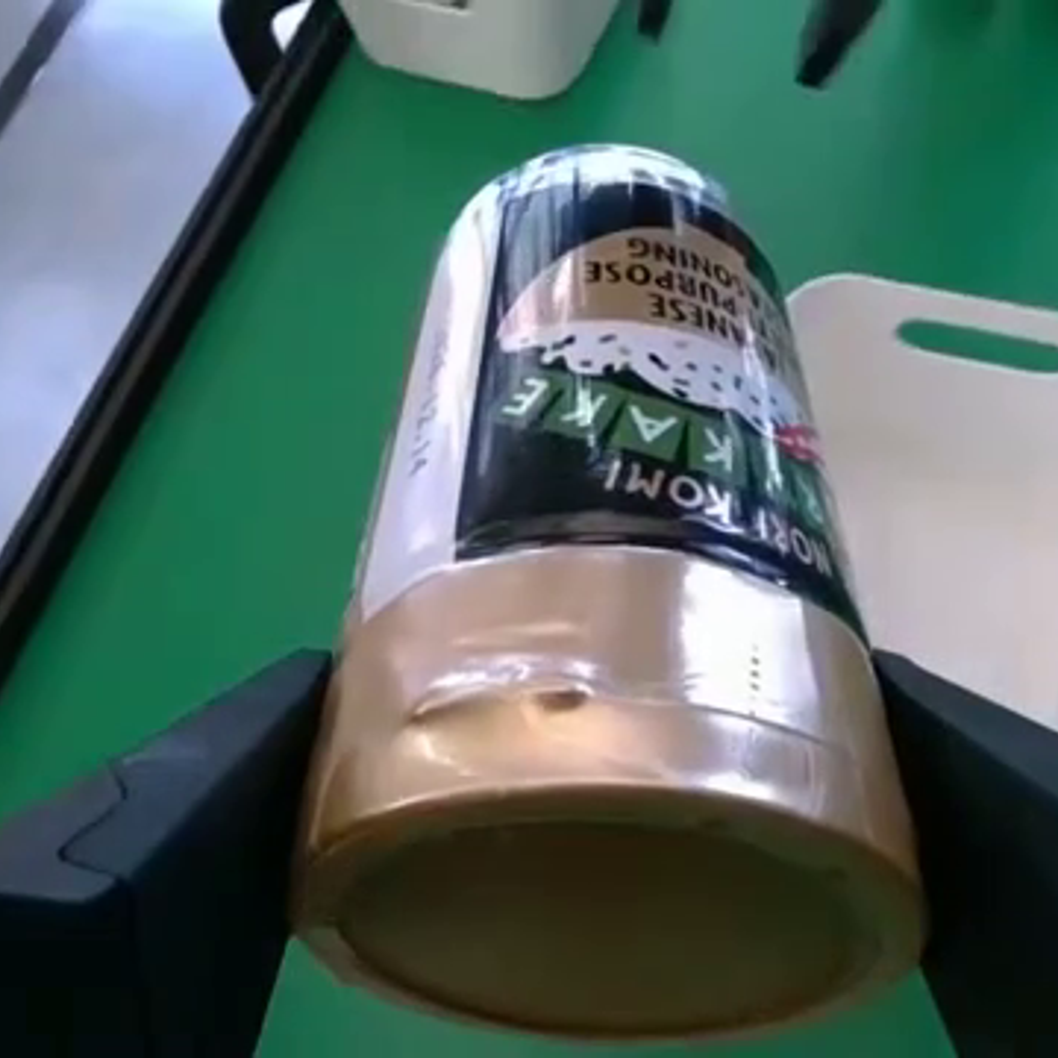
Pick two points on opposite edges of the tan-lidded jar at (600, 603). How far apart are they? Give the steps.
True size ≈ 5.1 cm
Opposite edges: (337, 667), (838, 547)
Size in pixels = √((838 - 337)² + (667 - 547)²) = 515 px
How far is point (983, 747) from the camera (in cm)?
8.2
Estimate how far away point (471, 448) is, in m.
0.10
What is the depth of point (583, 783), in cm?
6.9
